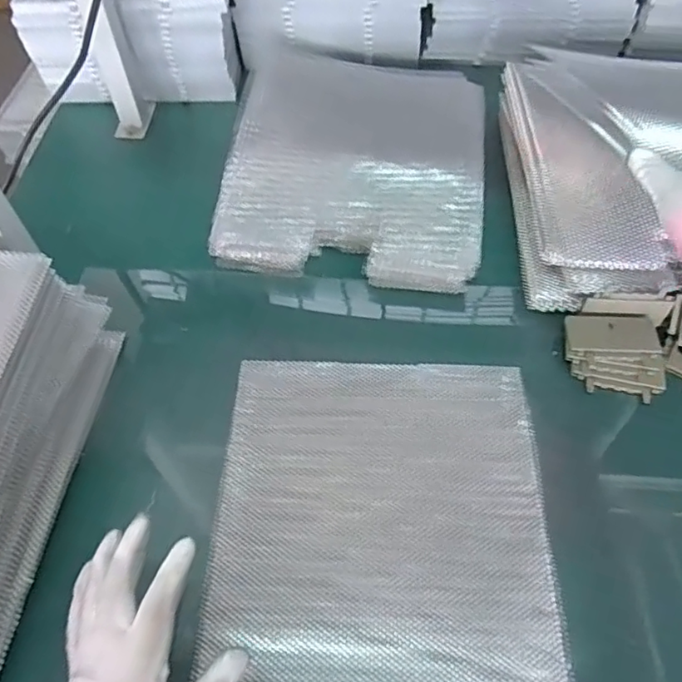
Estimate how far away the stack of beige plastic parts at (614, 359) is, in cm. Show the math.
Opposite edges: (564, 357), (664, 357)
Physical span ≈ 9.8 cm
Apparent span = 664 - 564 = 100 px
Focal length ≈ 580 px
Distance = focal length × physical span / apparent span = 580 × 9.8 / 100 = 56.8 cm
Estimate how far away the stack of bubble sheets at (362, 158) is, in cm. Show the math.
Opposite edges: (221, 177), (483, 175)
Physical span ≈ 30.6 cm
Apparent span = √((483 - 221)² + (177 - 175)²) = 262 px
Distance = focal length × physical span / apparent span = 580 × 30.6 / 262 = 67.7 cm
